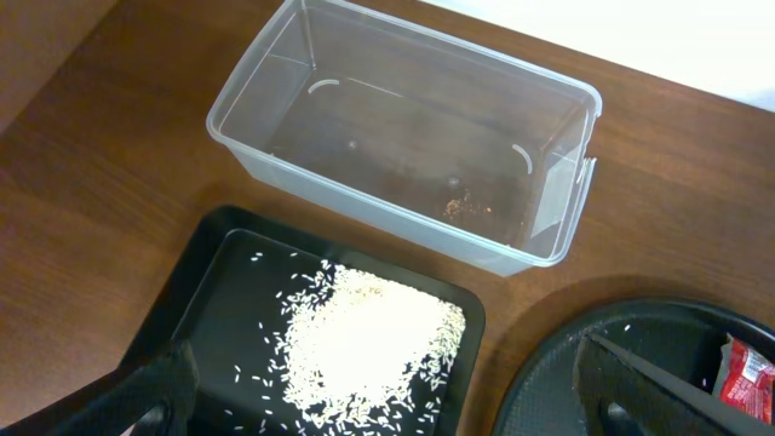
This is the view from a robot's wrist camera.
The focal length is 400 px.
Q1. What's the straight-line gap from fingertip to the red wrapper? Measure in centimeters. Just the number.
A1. 42.3

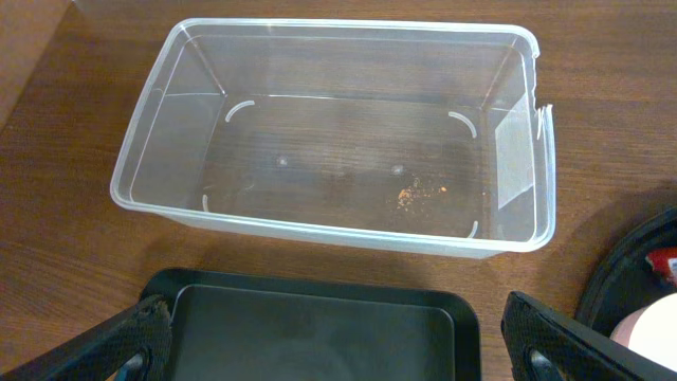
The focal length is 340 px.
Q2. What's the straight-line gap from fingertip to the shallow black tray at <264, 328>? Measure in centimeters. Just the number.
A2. 23.3

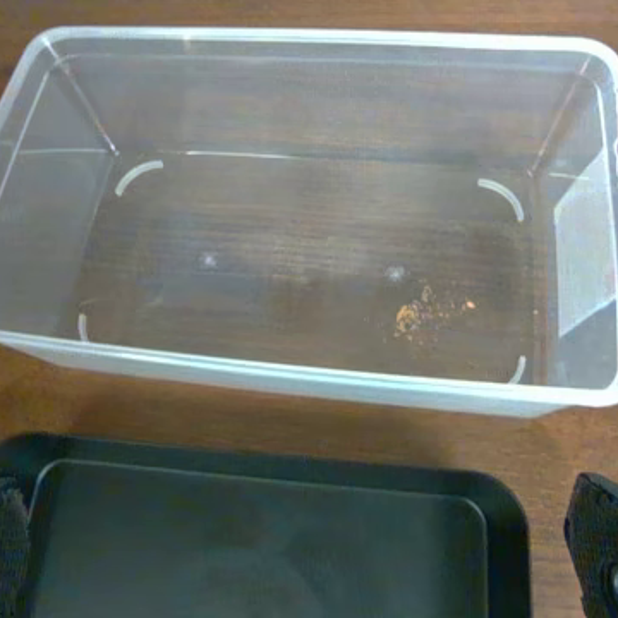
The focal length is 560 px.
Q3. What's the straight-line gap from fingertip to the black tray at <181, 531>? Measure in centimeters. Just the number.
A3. 23.0

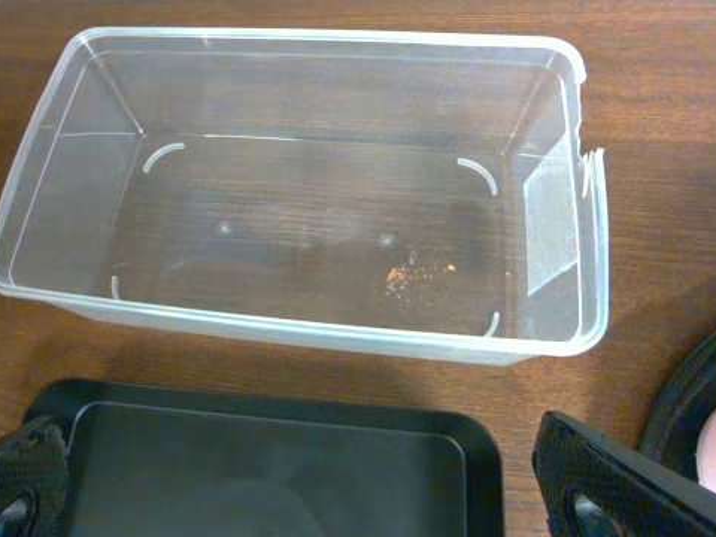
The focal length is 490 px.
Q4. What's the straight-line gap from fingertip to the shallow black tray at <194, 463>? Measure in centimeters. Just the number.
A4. 23.4

